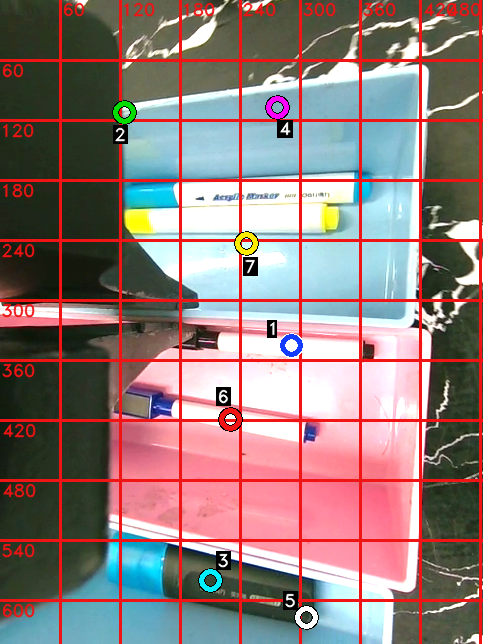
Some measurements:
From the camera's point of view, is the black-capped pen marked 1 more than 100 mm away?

Yes.

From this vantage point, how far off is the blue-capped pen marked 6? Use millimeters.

185

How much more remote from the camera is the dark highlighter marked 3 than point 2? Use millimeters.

33

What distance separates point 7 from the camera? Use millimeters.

191

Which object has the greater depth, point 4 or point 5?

point 5

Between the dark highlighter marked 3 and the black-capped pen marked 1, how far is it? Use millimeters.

119

